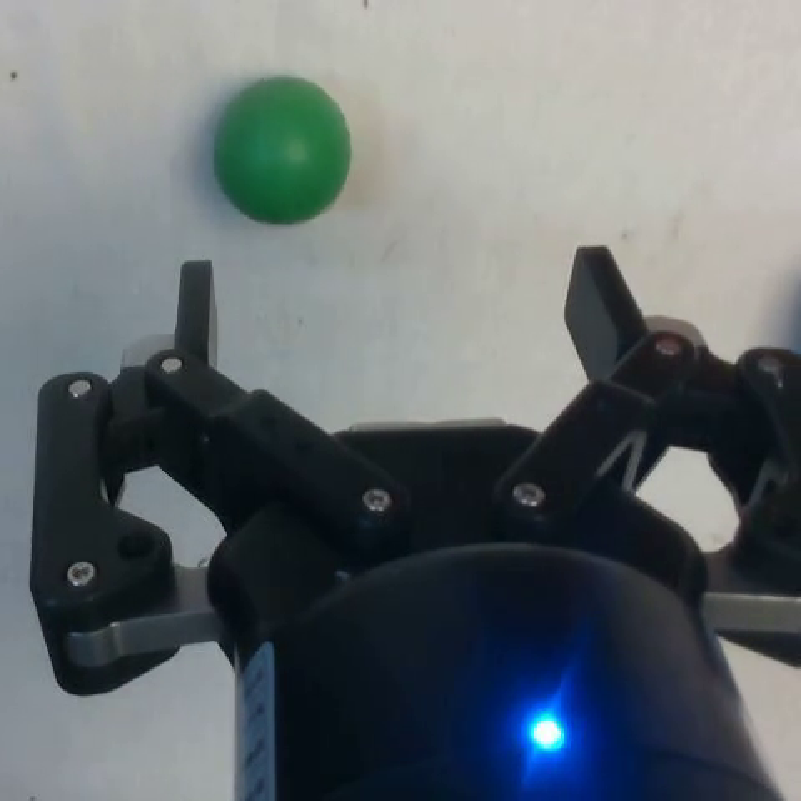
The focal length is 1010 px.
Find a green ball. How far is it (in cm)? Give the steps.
Pixel: (282, 147)
Edge pixels: (282, 75), (282, 224)
Size in the image = 224 - 75 = 149 px
Physical size ≈ 4.4 cm
Depth = focal length × physical size / size in the image = 1010 × 4.4 / 149 = 29.8 cm
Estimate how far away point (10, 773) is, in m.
0.559
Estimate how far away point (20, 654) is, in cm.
49.8
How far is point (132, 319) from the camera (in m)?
0.381
